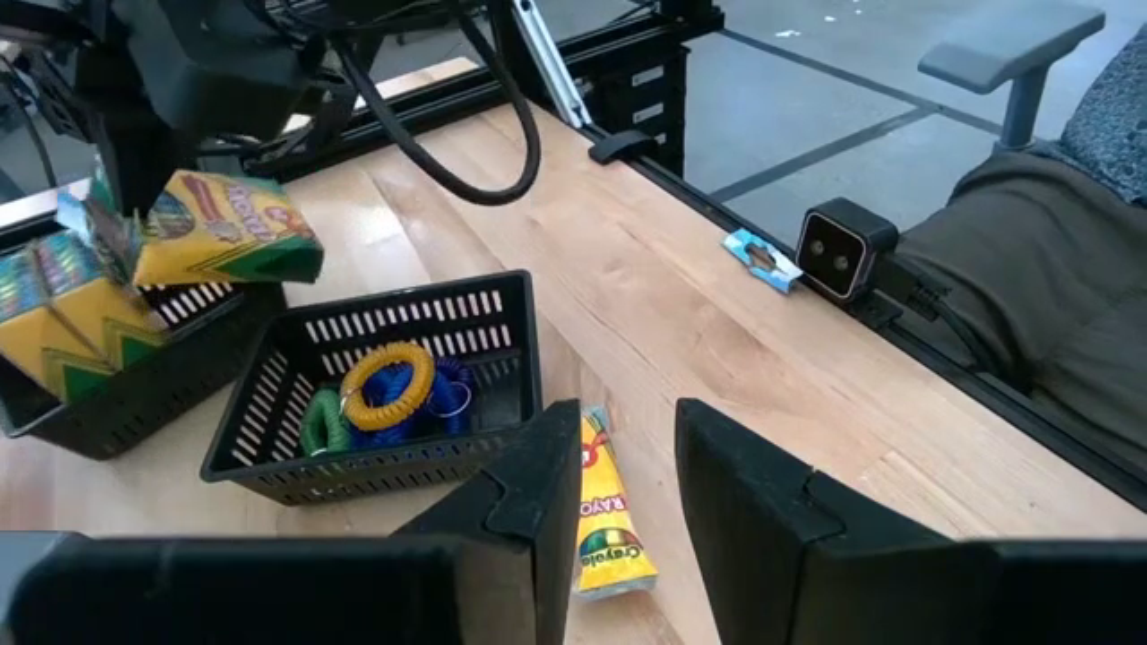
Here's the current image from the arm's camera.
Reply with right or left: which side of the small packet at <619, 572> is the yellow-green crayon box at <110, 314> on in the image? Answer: Left.
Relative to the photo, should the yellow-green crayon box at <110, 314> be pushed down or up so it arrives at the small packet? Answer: Down.
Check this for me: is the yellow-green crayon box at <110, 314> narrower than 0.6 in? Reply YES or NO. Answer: NO.
